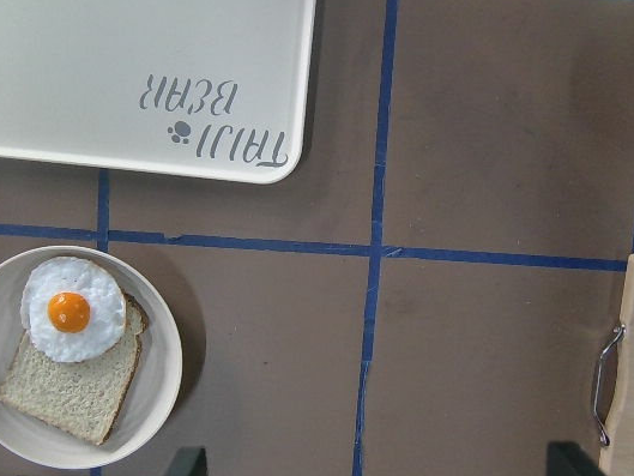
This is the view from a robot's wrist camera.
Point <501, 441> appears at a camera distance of 50.5 centimetres.
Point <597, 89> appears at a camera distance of 48.2 centimetres.
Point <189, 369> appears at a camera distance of 50.8 centimetres.
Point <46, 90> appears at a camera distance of 49.4 centimetres.
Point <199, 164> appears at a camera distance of 49.5 centimetres.
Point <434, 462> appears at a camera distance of 50.8 centimetres.
